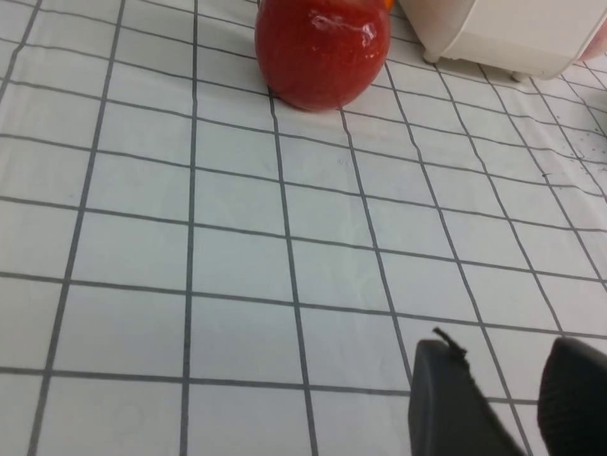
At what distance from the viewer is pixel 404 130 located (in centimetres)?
38.5

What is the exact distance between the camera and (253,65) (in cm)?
37.6

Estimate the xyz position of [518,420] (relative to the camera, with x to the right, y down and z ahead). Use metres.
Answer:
(0.093, 0.083, 0.251)

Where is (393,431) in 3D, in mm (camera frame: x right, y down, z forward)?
(35, 80, 226)

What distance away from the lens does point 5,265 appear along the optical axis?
0.706 ft

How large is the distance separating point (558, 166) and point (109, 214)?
12.55 inches

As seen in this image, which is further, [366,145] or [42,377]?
[366,145]

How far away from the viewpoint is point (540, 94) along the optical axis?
497 millimetres

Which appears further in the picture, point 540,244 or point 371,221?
point 540,244

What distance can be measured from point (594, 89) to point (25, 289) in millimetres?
524

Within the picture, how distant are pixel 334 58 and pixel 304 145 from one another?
5.1cm

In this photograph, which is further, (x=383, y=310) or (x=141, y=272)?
(x=383, y=310)

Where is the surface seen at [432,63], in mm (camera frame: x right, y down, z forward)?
(104, -133, 469)

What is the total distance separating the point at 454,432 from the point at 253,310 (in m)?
0.161

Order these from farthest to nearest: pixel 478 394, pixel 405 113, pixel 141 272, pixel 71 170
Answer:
pixel 405 113 → pixel 71 170 → pixel 141 272 → pixel 478 394

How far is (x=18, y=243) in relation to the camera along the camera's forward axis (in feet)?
0.733

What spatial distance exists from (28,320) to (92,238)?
0.151 feet

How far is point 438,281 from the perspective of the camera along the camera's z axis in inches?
11.58

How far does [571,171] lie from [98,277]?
0.343 meters

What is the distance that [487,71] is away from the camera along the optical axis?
493 mm

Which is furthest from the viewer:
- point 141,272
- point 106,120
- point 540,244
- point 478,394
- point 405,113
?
point 405,113

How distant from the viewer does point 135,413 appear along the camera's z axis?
19.4cm

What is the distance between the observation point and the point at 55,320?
0.679ft
